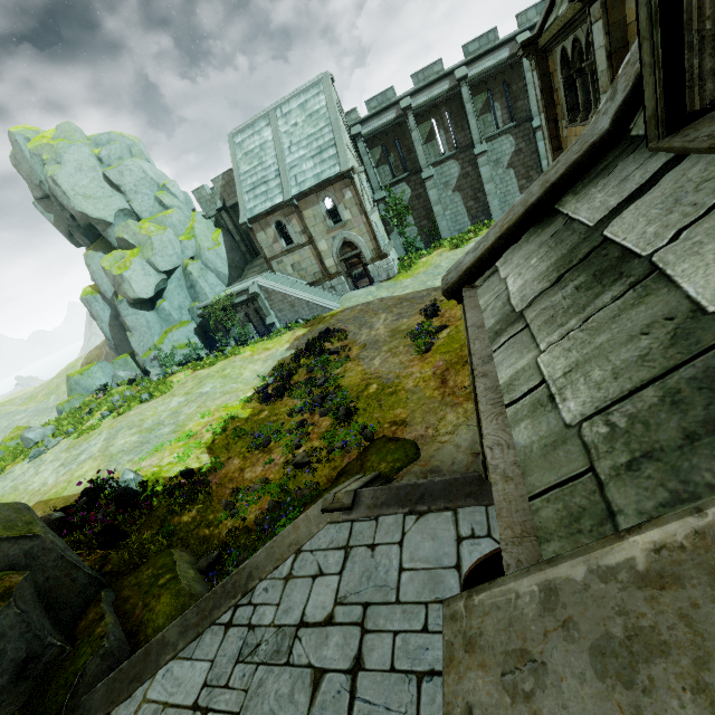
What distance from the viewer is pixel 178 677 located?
19.1 ft

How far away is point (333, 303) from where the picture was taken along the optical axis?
987 inches

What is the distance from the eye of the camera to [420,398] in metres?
11.6

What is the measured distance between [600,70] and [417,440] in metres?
8.78

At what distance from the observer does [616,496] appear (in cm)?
135

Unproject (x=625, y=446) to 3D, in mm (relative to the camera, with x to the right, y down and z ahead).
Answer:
(1082, 359, 1445)

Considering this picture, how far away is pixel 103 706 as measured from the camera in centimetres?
588

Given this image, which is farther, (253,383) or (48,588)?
(253,383)

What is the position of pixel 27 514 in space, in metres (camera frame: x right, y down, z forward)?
(-7.89, 3.75, 8.55)

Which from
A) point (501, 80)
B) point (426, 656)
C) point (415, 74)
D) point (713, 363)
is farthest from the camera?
point (415, 74)

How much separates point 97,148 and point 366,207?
74.5 feet

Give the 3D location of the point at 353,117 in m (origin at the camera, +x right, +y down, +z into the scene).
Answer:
(-0.31, -18.90, 28.20)

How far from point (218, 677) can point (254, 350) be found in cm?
1913

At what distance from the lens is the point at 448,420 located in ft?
32.9

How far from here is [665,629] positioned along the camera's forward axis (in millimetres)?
840

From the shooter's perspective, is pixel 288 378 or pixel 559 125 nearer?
pixel 559 125

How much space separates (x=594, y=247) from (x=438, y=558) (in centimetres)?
509

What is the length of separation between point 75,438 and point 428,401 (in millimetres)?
19416

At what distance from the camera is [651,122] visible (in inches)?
108

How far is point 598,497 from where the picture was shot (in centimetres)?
141

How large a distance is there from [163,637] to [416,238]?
88.5 feet

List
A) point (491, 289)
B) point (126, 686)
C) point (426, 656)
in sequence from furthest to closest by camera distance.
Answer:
point (126, 686) → point (426, 656) → point (491, 289)

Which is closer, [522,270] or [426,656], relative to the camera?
[522,270]
